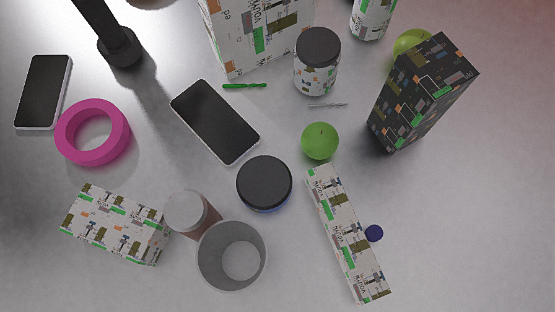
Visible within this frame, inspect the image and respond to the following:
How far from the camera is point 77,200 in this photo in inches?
20.30

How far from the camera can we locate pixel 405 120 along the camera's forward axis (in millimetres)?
497

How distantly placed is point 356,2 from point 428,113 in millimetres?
255

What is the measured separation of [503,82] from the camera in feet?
2.077

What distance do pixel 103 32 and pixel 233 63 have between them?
8.35 inches

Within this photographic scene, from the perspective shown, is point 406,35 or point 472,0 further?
point 472,0

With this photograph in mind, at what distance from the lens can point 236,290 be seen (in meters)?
0.435

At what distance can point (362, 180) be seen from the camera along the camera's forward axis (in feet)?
1.904

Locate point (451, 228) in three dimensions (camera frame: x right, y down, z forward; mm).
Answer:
(261, 108, 552)

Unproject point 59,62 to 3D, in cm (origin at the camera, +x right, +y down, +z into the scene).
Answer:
(-39.1, -16.7, 66.0)

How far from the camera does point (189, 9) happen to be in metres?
0.703

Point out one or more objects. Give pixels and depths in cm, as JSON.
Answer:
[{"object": "box", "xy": [345, 234], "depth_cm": 51.7}]

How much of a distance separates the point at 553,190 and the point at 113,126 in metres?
0.698

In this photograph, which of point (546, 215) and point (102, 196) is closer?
point (102, 196)

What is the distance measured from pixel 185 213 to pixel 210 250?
8.6 cm

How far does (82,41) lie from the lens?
68.4 centimetres

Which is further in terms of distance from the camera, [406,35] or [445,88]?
[406,35]

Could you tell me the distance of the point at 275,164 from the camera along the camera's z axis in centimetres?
55.6
